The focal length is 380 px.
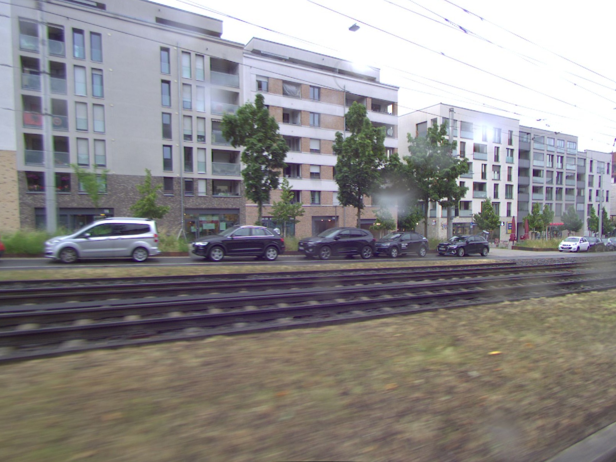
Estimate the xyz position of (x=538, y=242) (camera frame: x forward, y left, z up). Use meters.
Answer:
(38.13, -23.67, -1.13)

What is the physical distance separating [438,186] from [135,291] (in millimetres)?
22436

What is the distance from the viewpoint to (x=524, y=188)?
2601 inches

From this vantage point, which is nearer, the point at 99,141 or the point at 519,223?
the point at 99,141

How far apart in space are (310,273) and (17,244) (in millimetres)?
12886

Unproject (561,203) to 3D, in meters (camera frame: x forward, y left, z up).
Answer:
(71.45, -48.91, 5.19)

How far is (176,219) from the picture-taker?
3671cm

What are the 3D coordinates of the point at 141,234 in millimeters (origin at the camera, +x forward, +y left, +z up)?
(16020, 6885, -145)

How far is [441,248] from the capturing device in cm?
2539

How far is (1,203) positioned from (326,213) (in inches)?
1174

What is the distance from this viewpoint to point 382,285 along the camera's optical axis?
9.64 meters

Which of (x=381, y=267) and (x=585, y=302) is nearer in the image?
(x=585, y=302)

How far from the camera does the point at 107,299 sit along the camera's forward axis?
6.99m

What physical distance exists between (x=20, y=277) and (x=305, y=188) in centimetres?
3551

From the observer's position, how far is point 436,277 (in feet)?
36.2

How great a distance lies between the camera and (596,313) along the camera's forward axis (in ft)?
19.6

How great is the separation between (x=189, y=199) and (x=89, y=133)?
31.9ft

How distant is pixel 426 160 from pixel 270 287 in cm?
2140

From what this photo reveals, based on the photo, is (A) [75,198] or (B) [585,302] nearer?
(B) [585,302]

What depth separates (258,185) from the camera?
69.6 ft

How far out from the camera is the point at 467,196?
5764 centimetres

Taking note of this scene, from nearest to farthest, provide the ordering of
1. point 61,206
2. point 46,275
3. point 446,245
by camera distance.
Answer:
1. point 46,275
2. point 446,245
3. point 61,206

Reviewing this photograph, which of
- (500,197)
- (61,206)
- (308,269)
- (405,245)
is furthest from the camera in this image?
(500,197)
